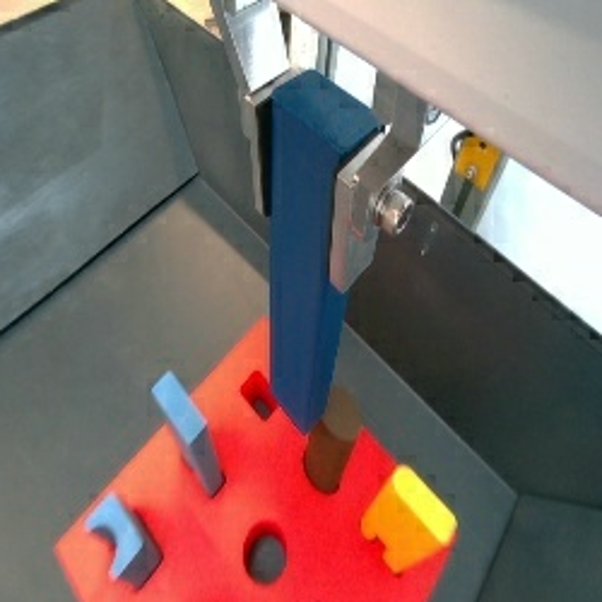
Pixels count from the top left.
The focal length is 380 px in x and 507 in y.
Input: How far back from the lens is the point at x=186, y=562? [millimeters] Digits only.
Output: 290
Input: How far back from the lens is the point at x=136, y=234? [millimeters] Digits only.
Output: 489
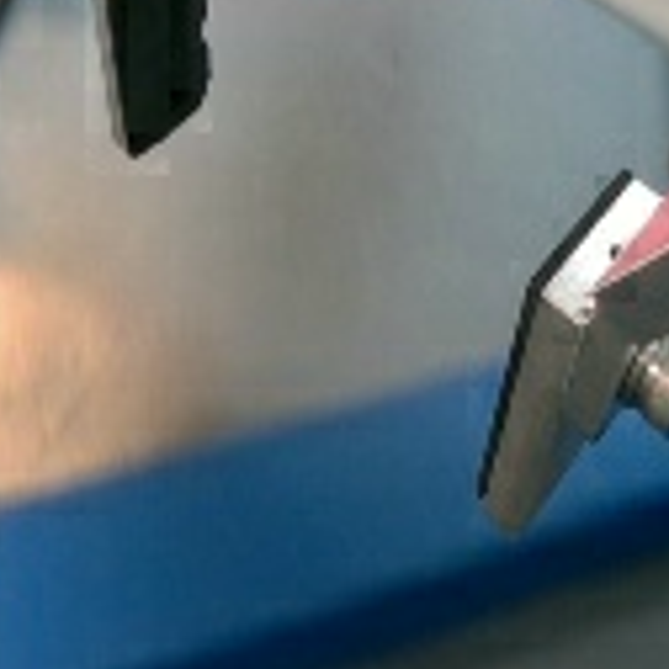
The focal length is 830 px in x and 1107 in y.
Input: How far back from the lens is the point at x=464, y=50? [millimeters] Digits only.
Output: 262
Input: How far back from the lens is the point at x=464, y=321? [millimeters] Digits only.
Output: 205
